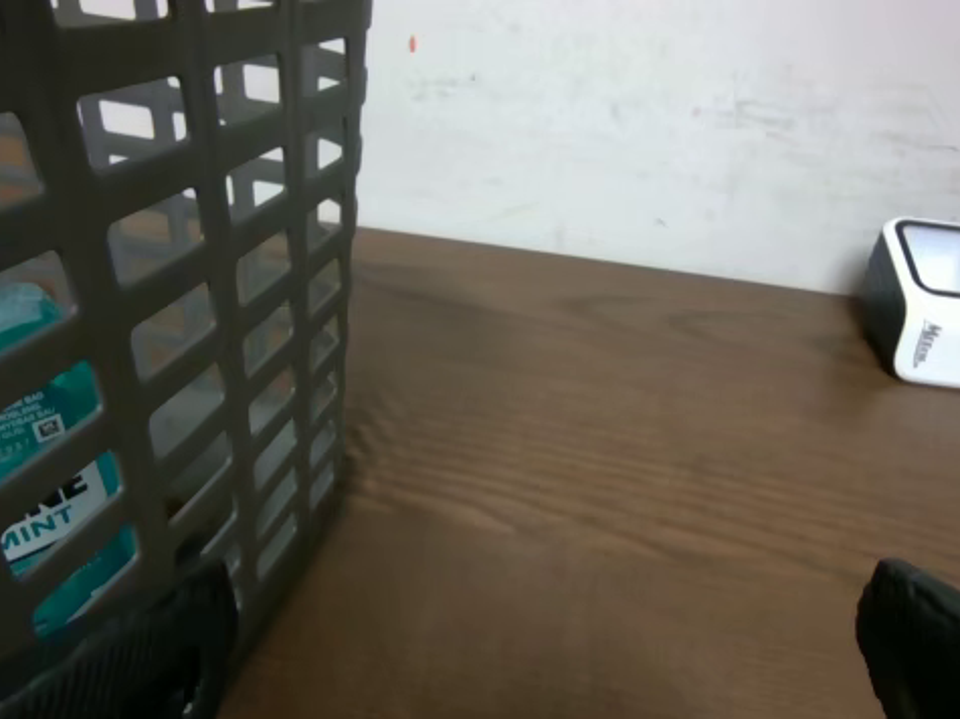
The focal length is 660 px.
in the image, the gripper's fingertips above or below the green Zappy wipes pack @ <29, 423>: Below.
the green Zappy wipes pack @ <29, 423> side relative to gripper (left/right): Left.
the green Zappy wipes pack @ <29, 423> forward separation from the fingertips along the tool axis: 2.8 inches.
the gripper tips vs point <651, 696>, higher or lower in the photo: Higher.
